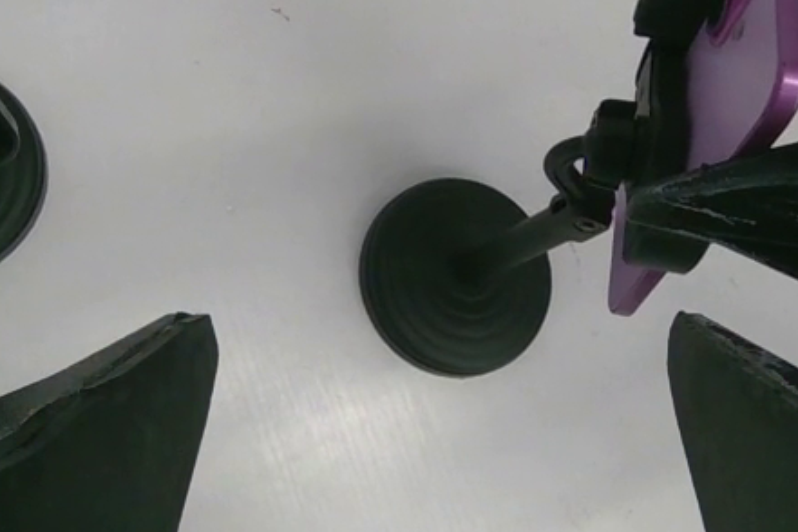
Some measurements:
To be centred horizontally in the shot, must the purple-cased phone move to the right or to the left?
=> left
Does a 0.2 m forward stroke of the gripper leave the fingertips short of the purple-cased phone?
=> no
